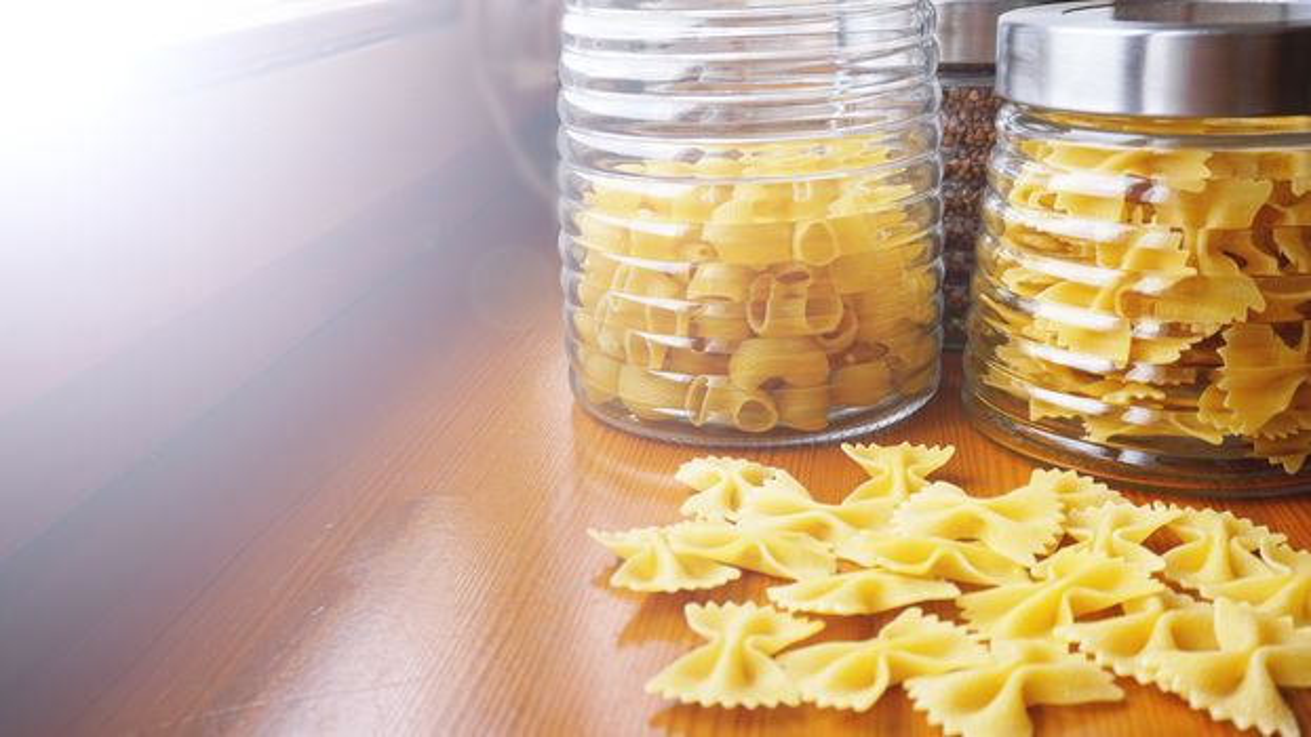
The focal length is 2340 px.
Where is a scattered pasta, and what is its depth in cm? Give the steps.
Location: (882, 662)
Endpoints: (795, 681), (976, 639)
Size in pixels = √((976 − 795)² + (681 − 639)²) = 186 px
True size ≈ 3.9 cm
Depth = focal length × true size ÷ size in pixels = 2340 × 3.9 ÷ 186 = 49.1 cm
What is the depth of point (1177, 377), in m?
0.559
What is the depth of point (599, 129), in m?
0.630
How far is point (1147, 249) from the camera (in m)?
0.554
